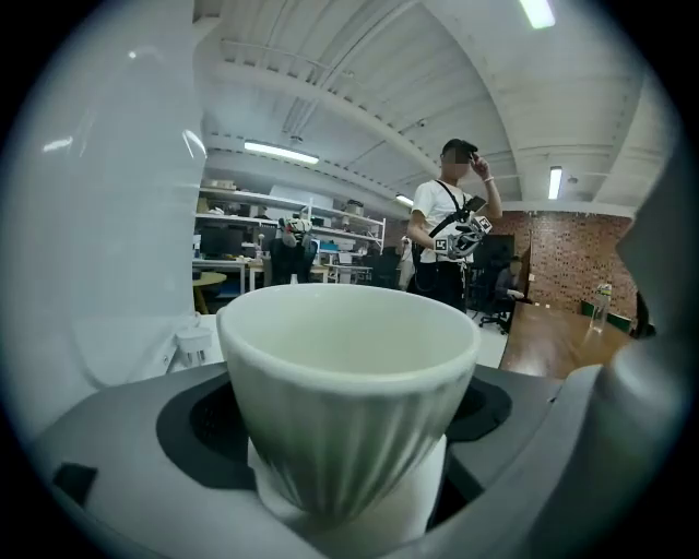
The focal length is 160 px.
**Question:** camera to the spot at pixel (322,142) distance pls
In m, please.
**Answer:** 2.43 metres.

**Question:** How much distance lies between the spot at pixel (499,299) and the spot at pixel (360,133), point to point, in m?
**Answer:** 3.63 metres.

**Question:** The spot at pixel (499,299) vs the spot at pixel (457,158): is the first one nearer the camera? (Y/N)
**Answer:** N.

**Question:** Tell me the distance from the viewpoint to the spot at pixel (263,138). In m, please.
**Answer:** 2.18 metres.

